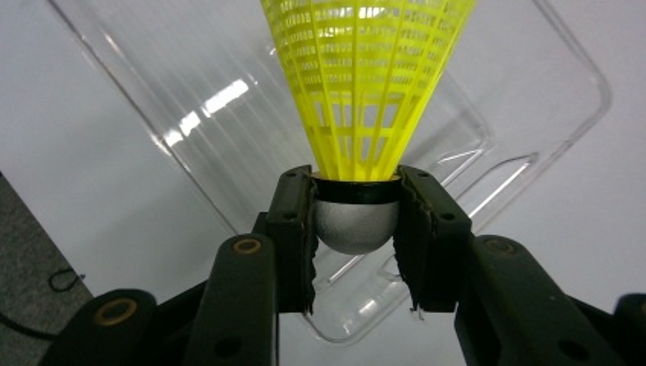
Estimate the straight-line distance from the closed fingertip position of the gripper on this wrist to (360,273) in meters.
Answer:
0.093

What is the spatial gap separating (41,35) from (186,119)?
86mm

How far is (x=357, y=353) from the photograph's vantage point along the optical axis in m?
0.191

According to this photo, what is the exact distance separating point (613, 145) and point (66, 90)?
0.343 metres

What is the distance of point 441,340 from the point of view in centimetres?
19.9

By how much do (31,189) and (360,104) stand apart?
185 millimetres

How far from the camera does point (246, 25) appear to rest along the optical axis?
194mm

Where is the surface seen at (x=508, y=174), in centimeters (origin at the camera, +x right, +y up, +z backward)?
(12.0, 0.6, -21.3)

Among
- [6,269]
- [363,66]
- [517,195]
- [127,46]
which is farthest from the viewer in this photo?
[6,269]

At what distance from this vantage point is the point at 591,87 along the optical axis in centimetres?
22.8

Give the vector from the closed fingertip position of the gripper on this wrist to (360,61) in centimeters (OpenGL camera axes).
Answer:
(-0.1, 3.5, 3.8)

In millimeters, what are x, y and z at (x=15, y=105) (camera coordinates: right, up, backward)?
(-160, 40, -171)

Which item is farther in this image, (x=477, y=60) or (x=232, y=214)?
(x=477, y=60)

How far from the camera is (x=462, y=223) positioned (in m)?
0.073

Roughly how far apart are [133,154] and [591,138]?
11.48 inches

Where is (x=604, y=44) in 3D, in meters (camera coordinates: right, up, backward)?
(0.199, 0.098, -0.232)

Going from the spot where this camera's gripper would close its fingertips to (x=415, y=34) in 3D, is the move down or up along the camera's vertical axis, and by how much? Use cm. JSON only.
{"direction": "up", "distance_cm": 4.1}

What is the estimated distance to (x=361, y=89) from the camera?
0.078 metres

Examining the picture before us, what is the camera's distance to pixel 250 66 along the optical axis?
19.2cm

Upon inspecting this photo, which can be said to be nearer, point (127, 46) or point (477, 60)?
point (127, 46)

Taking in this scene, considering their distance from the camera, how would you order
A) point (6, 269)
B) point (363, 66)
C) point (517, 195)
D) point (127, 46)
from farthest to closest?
1. point (6, 269)
2. point (517, 195)
3. point (127, 46)
4. point (363, 66)

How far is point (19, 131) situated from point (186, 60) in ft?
0.304

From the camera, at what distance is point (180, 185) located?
0.596ft

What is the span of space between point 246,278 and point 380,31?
59 millimetres

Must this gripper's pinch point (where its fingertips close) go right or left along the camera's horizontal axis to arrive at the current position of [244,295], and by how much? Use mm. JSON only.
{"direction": "left", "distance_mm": 23}

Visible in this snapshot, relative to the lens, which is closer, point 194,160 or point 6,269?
point 194,160

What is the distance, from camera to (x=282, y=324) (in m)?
0.185
